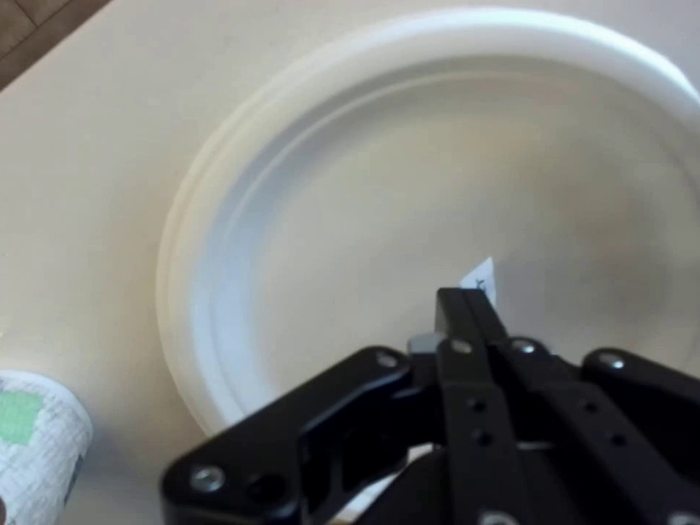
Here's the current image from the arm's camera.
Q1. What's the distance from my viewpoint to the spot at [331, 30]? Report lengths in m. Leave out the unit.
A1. 0.172

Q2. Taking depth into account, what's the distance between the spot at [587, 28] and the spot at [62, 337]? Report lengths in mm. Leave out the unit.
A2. 222

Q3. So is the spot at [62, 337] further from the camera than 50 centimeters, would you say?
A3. No.

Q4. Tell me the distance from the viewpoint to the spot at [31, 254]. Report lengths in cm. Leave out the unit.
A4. 20.5

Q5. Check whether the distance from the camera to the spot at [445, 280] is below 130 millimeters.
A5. No.

